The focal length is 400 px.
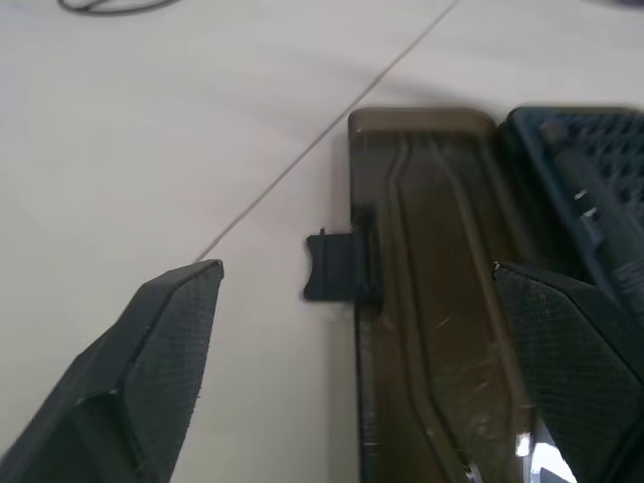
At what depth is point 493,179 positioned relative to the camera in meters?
0.214

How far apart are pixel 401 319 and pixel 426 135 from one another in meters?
0.134

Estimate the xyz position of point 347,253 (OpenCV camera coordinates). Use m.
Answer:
(0.012, 0.004, 0.181)

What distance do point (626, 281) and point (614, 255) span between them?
13mm

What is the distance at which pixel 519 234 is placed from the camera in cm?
18.8

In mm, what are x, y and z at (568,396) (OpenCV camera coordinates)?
(44, 27, 70)

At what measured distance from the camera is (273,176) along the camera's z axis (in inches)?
9.05

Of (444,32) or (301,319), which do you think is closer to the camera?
(301,319)

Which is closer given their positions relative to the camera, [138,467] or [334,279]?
[138,467]

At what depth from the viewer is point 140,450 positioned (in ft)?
0.200

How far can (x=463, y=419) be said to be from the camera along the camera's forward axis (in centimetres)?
13.0

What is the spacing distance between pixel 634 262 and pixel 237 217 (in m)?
0.172

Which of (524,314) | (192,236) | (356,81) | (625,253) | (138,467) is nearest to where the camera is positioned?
(138,467)

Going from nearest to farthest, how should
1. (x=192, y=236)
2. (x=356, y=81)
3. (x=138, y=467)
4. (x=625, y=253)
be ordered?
(x=138, y=467), (x=625, y=253), (x=192, y=236), (x=356, y=81)

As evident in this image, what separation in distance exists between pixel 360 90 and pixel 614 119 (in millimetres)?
160

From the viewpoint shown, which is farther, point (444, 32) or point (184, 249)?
point (444, 32)

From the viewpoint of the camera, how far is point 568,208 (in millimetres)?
175

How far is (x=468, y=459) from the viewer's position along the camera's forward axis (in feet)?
0.403

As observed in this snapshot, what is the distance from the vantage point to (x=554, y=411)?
7.5cm

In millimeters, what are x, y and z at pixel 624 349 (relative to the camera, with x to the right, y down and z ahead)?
(48, 17, 62)

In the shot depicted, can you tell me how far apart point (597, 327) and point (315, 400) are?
3.75 inches

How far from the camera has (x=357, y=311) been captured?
16.1cm
